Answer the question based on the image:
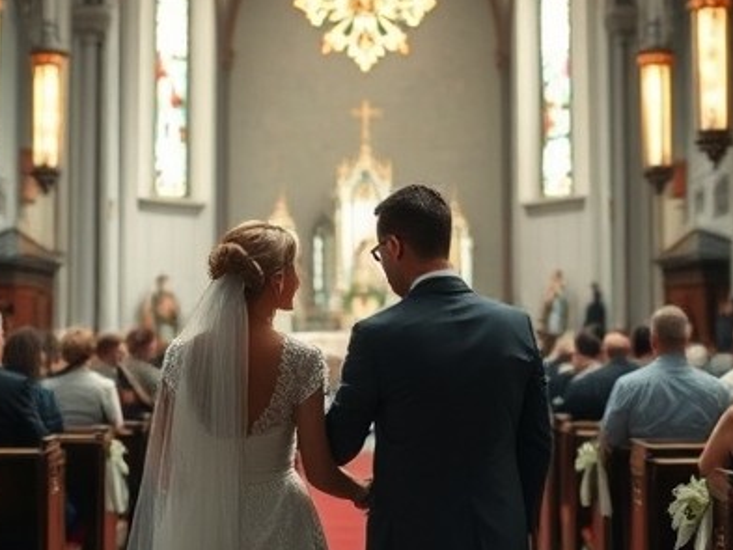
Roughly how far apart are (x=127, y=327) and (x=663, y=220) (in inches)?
354

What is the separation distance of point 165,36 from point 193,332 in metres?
24.1

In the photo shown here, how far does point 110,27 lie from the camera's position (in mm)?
22851

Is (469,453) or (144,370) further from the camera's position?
(144,370)

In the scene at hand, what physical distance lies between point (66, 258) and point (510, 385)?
62.9 ft

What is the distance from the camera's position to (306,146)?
1138 inches

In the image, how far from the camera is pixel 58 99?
17168 millimetres

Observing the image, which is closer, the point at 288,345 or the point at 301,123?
the point at 288,345

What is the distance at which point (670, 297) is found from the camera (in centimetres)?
2185

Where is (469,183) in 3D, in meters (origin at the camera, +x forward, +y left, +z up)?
(28.91, -1.91, 1.70)

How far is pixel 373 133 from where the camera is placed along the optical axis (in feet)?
95.0

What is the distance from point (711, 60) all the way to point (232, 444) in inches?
394

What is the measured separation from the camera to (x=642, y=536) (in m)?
6.67

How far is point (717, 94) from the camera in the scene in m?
13.2

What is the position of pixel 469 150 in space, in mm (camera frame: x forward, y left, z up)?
(28952, -1909, 2325)

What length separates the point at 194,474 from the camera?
4.21 meters

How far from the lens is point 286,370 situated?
4159 millimetres

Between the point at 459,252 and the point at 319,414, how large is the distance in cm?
2370

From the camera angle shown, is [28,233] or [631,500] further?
[28,233]

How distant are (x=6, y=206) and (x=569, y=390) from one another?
1322cm

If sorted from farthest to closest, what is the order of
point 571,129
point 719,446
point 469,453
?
1. point 571,129
2. point 719,446
3. point 469,453

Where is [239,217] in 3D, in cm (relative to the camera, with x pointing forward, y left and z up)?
(2890, 236, 107)

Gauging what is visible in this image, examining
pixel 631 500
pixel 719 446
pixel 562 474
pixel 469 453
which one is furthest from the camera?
pixel 562 474
